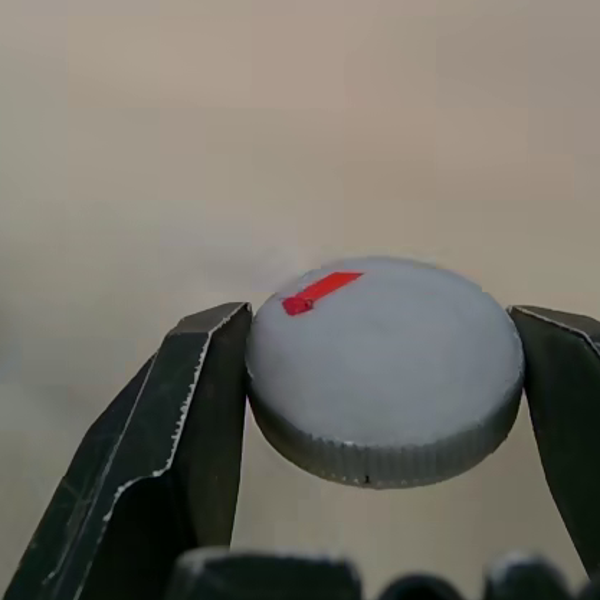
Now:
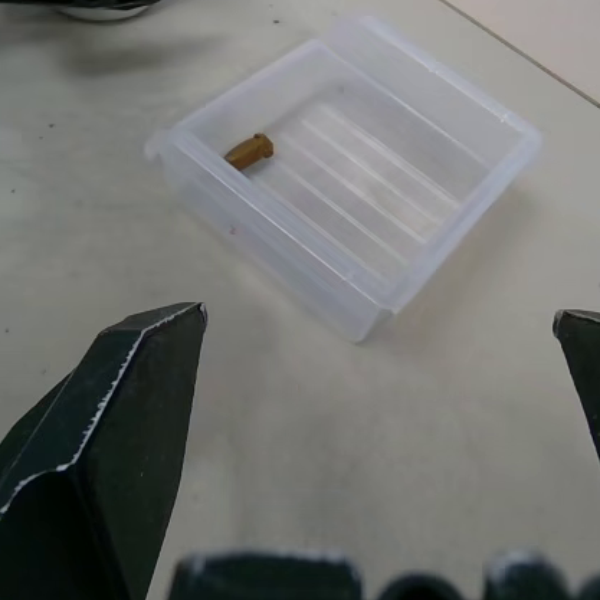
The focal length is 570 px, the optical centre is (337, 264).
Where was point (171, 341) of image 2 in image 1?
on the gripper
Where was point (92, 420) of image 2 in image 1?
on the gripper
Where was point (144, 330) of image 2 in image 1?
on the gripper
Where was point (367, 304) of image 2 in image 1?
hidden
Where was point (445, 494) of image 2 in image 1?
out of view
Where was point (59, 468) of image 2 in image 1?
on the gripper
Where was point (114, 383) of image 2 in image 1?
on the gripper
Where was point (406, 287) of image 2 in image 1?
hidden
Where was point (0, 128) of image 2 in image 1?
out of view
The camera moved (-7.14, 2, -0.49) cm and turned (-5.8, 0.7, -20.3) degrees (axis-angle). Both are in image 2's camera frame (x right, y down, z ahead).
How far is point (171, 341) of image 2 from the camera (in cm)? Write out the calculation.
Match in image 1: it moves with the camera, so can't triangulate
Estimated depth ≈ 8.5 cm
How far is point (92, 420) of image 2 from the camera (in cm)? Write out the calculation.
Match in image 1: it moves with the camera, so can't triangulate
Estimated depth ≈ 6.2 cm
